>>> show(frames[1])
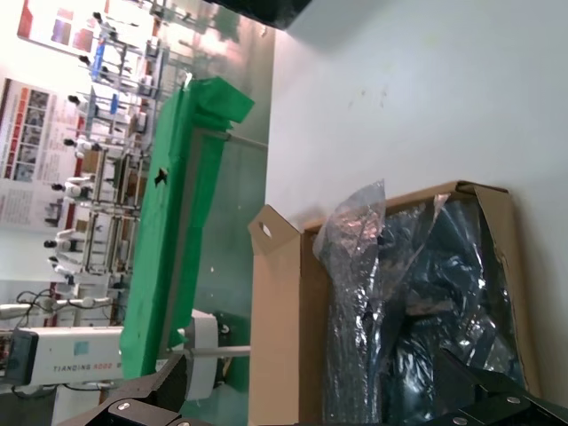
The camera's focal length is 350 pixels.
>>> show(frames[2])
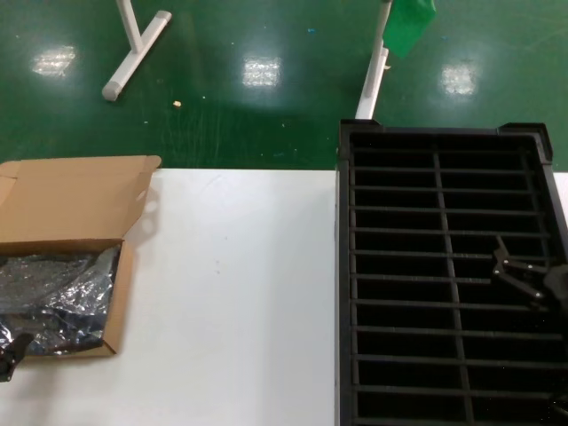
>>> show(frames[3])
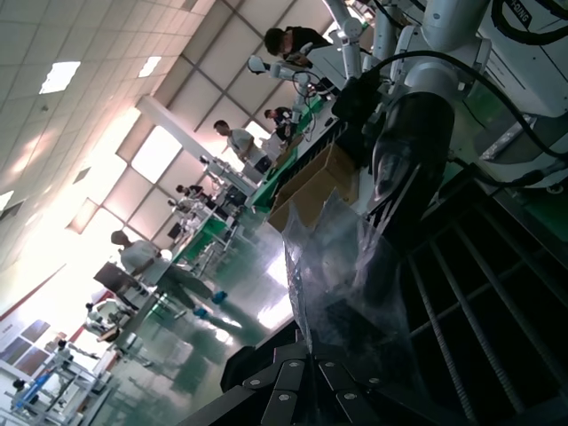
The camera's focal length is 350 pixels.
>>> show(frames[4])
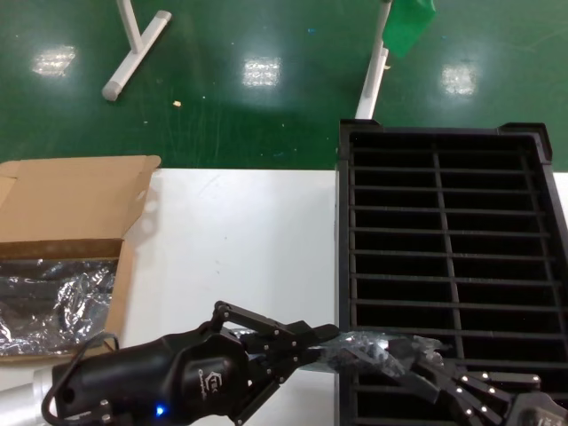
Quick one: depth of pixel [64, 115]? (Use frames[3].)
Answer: Approx. 541.8 centimeters
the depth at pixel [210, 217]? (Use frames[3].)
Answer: Approx. 657.7 centimeters
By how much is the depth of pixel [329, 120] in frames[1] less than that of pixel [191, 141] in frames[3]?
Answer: 702.2 centimeters
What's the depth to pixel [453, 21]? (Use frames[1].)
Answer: Approx. 29.1 centimeters
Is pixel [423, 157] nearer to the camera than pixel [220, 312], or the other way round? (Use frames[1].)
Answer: Pixel [423, 157]
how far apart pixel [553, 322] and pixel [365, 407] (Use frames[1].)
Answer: Approx. 14.4 centimeters
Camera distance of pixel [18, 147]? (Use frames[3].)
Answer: Approx. 497.4 centimeters
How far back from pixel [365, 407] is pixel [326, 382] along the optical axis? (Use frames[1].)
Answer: Approx. 5.3 centimeters
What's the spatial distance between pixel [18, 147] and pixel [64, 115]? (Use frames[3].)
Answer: Approx. 83.0 centimeters
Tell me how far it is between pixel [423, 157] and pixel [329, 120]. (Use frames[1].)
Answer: Approx. 16.0 centimeters
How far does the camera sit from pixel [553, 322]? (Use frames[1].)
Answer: Approx. 19.9 centimeters
